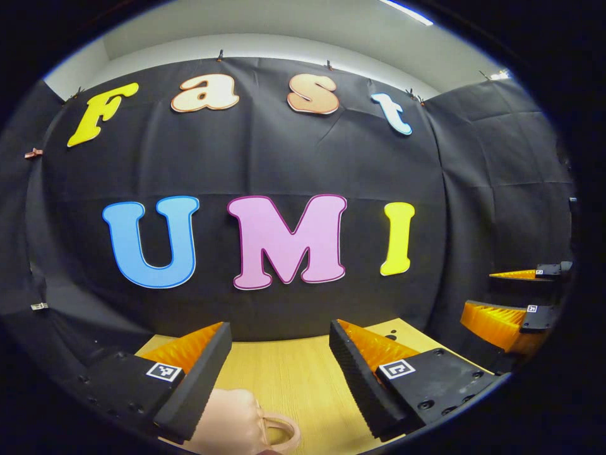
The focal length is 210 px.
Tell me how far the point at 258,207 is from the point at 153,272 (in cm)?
41.8

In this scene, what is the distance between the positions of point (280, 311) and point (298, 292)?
3.84 inches

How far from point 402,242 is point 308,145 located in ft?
1.664

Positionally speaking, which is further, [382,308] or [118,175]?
[382,308]

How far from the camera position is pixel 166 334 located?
54.0cm

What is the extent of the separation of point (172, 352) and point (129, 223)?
2.077 ft

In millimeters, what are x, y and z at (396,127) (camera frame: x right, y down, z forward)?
(419, -491, 719)

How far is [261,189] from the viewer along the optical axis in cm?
57.6

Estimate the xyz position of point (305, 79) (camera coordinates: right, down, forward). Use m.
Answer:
(0.032, -0.676, 0.612)

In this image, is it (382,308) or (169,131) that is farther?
(382,308)

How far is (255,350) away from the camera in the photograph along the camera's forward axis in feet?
1.871

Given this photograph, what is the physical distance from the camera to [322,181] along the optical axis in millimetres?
623

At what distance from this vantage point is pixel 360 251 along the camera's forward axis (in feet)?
2.153

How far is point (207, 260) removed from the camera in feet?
1.819

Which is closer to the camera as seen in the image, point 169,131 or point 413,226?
point 169,131

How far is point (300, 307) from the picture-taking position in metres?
0.624

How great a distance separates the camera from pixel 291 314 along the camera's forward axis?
62.1 cm

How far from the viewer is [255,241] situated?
22.54 inches

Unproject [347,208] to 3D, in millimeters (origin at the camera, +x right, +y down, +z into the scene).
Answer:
(143, -68, 644)

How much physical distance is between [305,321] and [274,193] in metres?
0.491

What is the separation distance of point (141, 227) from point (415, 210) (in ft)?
3.183
